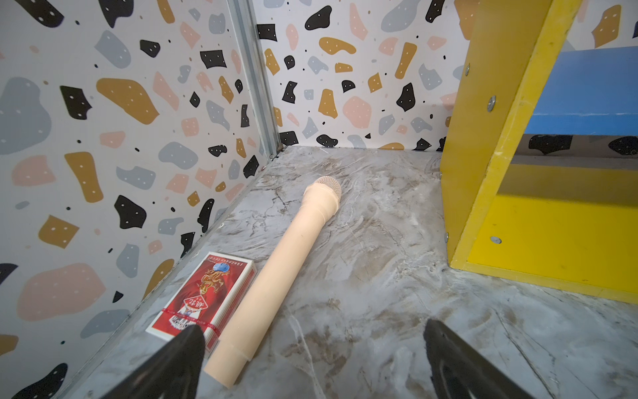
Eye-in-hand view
If a spotlight crossed the photo starting at the right edge, would it light the small red card box at pixel x=204, y=293 before or after lighting the centre?
Answer: after
Which half of the photo should I crop off to keep the part of the small red card box at pixel x=204, y=293, right or left?
Answer: right
